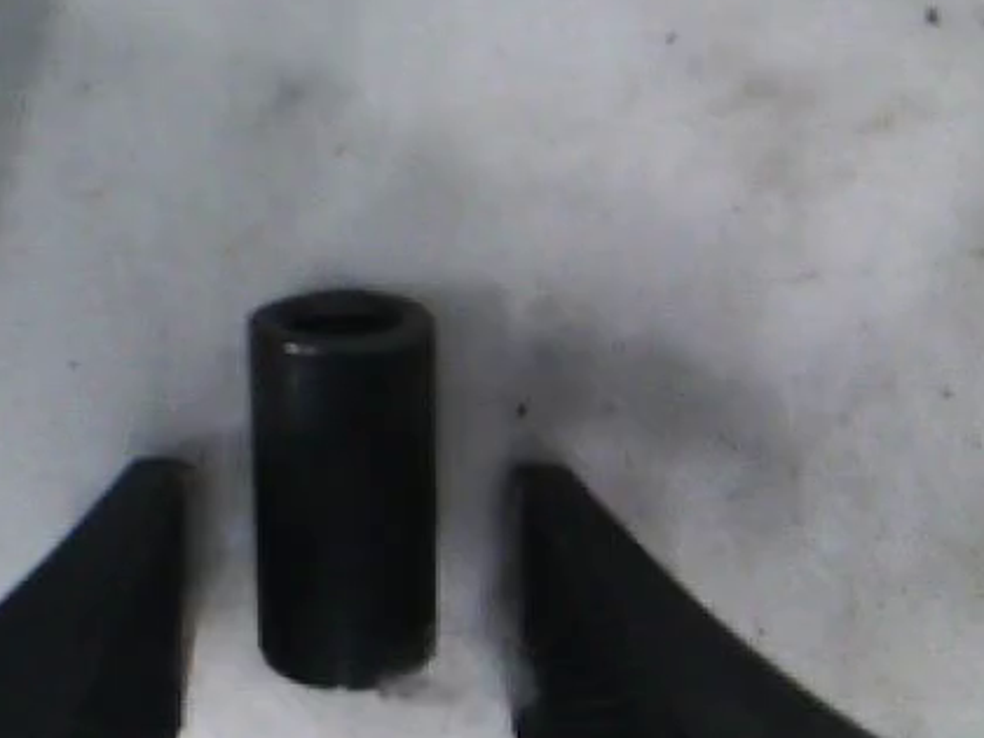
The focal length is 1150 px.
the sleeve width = 1.8 cm.
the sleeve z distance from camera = 10.7 cm.
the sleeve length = 3.8 cm.
